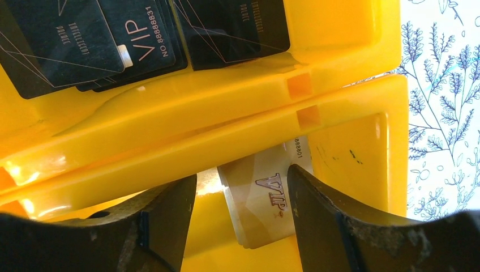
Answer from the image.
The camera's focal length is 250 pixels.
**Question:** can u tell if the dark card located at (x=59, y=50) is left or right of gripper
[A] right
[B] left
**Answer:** [B]

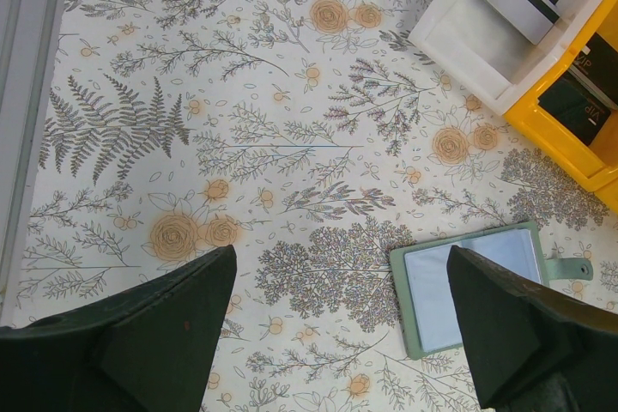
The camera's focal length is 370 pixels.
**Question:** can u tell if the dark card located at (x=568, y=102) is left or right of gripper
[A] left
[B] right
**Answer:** [B]

